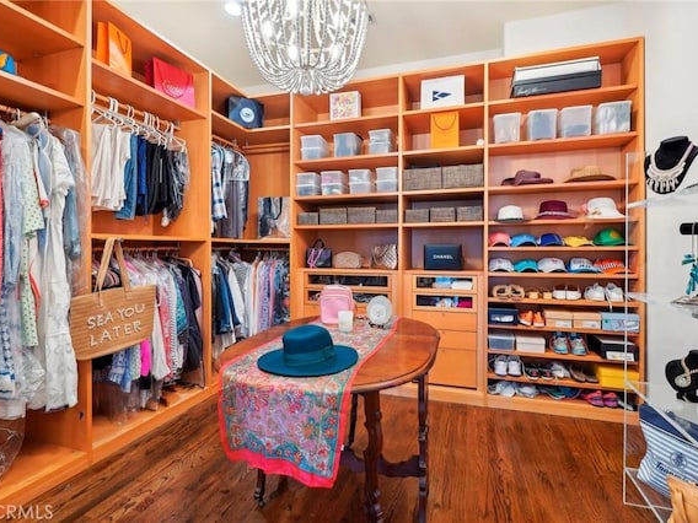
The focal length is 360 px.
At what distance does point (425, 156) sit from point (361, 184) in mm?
537

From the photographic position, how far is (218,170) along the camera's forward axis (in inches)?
106

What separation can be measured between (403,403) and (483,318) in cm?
84

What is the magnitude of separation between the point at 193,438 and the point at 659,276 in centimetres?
287

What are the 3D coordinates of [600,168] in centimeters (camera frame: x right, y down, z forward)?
(176, -65, 249)

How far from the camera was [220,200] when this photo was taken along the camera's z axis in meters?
2.69

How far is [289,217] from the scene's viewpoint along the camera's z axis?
302cm

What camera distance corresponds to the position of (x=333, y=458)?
1.03 metres

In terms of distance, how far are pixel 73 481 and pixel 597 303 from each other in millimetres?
3070

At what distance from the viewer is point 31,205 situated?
154cm

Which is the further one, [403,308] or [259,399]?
[403,308]

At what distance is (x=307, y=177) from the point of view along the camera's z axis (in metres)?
2.93

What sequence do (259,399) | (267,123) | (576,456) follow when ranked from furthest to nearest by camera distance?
(267,123), (576,456), (259,399)

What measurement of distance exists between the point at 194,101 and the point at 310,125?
87cm

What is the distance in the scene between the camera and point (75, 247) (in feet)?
5.63

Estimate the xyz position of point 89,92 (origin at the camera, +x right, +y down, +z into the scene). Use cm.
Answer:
(-130, -84, 177)

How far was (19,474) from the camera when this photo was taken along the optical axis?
159 cm

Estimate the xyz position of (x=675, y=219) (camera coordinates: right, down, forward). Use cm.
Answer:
(174, -23, 191)

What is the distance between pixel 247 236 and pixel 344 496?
238cm

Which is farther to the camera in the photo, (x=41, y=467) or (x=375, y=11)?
(x=375, y=11)

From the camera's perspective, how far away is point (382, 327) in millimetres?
1635

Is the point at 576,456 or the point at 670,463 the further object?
the point at 576,456

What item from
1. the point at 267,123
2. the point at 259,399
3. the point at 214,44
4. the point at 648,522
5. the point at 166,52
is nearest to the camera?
the point at 259,399
